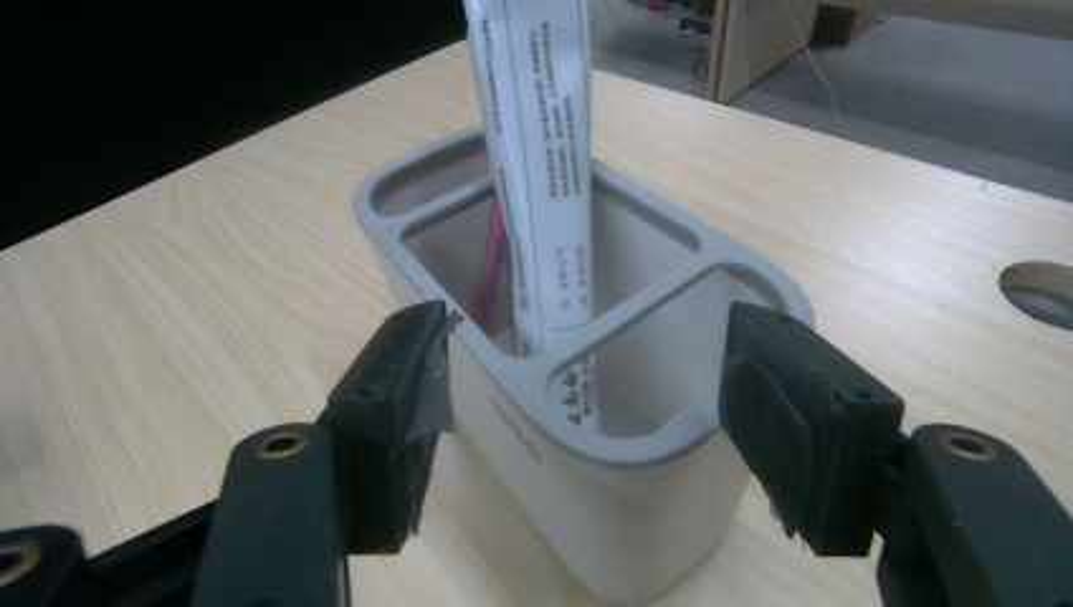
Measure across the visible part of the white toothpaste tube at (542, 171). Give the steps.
True span ≈ 3.1 cm
Opposite edges: (494, 178), (589, 166)
Span in pixels = √((589 - 494)² + (178 - 166)²) = 96 px
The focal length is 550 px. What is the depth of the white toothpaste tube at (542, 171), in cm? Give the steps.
Distance = focal length · true span / span in pixels = 550 · 3.1 / 96 = 17.8 cm
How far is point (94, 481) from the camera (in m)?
0.254
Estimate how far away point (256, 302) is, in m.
0.328
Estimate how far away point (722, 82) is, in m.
1.612
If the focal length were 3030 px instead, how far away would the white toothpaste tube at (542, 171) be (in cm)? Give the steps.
Distance = focal length · true span / span in pixels = 3030 · 3.1 / 96 = 97.8 cm
